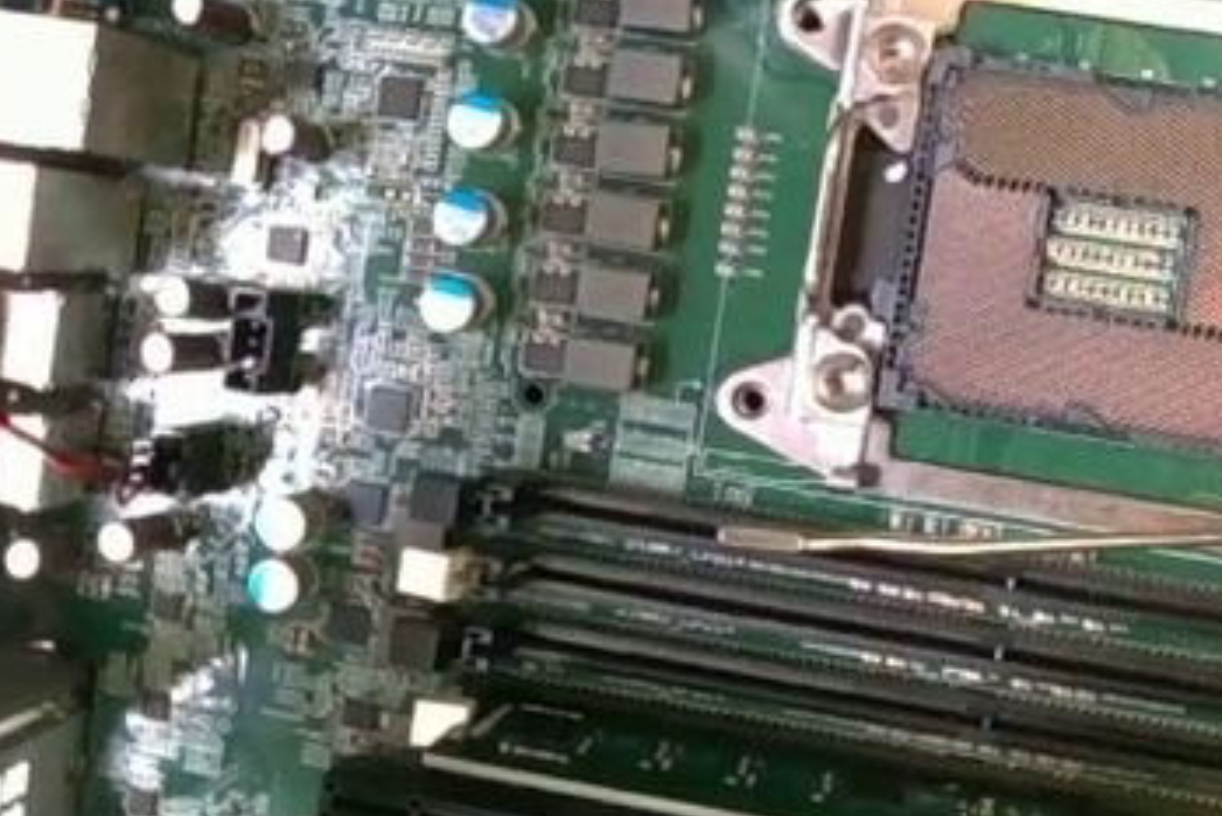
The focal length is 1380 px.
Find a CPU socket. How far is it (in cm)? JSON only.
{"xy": [1108, 260], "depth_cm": 19.5}
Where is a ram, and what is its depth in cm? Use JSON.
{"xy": [1094, 814], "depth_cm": 19.2}
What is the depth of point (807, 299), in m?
0.194
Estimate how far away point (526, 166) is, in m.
0.204
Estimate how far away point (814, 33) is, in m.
0.200
